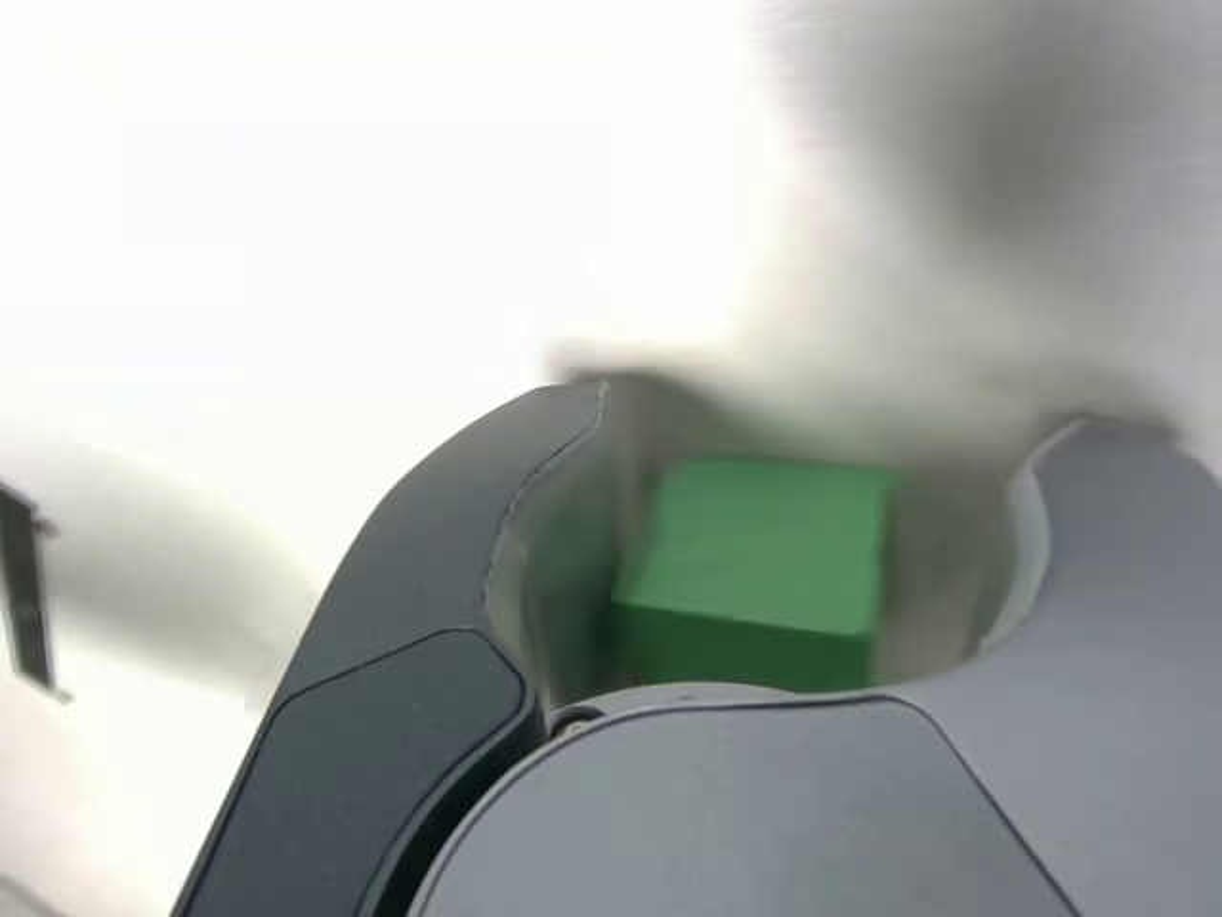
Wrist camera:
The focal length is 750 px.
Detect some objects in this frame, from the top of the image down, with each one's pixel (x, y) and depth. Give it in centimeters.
1. green cube: [749, 572]; 11.3 cm
2. black plastic part: [396, 707]; 6.9 cm

